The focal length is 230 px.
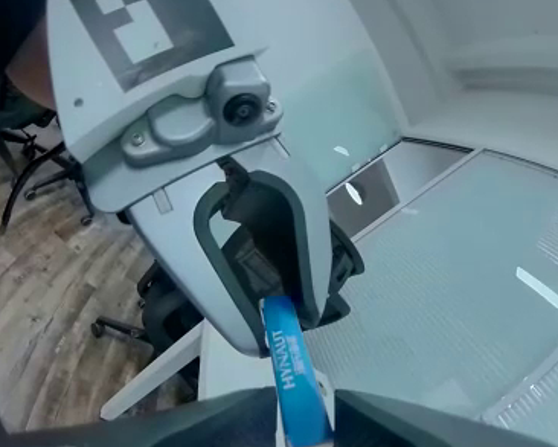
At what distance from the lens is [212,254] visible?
4.16 inches

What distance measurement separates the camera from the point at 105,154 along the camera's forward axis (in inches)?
3.97

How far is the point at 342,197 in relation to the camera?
2.152 m

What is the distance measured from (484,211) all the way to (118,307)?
197.7cm

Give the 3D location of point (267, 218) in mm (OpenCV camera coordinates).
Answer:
(-7, -3, 149)

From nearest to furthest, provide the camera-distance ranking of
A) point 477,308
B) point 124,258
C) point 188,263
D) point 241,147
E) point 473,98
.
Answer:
1. point 188,263
2. point 241,147
3. point 477,308
4. point 124,258
5. point 473,98

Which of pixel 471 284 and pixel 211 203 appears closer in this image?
pixel 211 203

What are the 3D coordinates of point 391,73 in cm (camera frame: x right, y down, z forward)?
(94.3, -139.1, 184.8)

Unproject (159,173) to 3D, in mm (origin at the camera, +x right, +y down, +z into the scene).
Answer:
(-57, -26, 109)

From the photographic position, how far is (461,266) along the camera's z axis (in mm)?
809

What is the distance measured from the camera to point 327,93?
71.76 inches

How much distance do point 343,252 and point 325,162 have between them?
154.9cm

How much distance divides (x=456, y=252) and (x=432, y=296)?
0.259 metres

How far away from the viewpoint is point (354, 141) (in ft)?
6.653

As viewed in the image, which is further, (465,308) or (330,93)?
(330,93)

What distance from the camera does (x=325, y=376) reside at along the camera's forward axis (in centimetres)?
80.5

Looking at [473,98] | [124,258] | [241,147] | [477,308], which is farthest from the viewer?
[473,98]

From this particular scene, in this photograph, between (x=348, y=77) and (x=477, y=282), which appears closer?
(x=477, y=282)

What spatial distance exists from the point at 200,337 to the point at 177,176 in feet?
1.750

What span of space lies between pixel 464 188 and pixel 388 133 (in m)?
1.149

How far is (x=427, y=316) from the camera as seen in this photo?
748 mm

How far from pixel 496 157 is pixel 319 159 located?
1.341m

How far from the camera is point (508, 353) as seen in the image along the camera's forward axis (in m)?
0.460
